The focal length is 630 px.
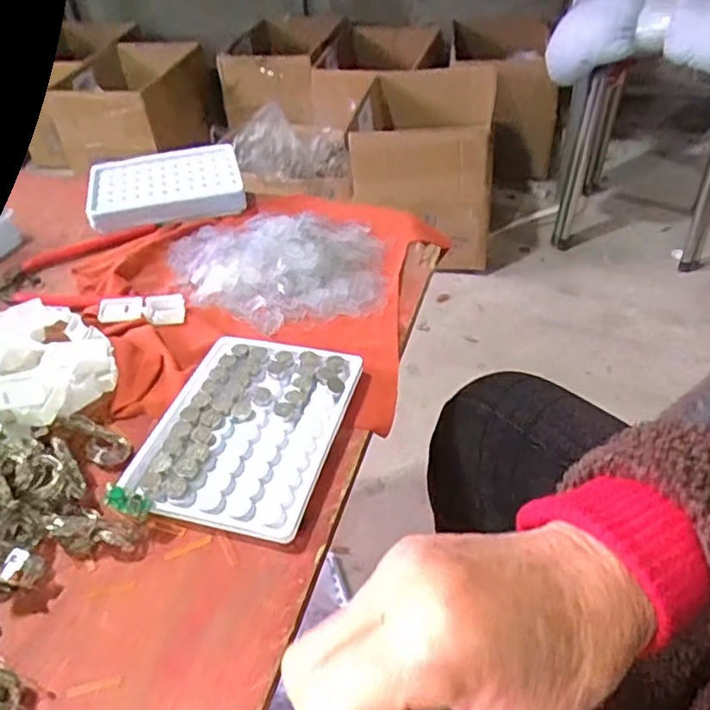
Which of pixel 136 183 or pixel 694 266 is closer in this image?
pixel 136 183

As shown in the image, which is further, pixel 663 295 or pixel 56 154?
pixel 56 154

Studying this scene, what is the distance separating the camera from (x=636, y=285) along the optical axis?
130.7 cm

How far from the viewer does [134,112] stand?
170.2 centimetres

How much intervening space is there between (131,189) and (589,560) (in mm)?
491

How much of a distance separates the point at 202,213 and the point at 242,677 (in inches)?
15.88

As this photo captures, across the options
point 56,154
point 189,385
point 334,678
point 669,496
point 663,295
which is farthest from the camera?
point 56,154

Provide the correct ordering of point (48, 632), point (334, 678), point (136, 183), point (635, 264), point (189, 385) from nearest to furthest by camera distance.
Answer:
point (334, 678) → point (48, 632) → point (189, 385) → point (136, 183) → point (635, 264)

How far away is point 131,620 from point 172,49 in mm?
2126

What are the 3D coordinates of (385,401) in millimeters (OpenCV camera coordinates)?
(18, 28, 372)

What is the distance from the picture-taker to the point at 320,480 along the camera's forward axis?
33.1 centimetres

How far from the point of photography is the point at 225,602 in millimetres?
282

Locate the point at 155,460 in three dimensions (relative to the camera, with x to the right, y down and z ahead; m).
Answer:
(-0.102, 0.054, 0.325)

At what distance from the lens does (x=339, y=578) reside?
0.855 m

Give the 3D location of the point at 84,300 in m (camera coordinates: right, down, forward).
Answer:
(-0.198, -0.040, 0.463)

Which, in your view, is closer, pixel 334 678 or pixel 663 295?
pixel 334 678

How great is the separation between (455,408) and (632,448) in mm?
223

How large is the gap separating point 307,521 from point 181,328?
0.183m

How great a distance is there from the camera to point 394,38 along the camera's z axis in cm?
185.7

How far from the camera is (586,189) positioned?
1.492 m

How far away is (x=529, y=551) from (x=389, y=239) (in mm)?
337

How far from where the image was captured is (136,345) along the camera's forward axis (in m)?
0.411

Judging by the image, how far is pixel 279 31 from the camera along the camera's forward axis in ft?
7.334
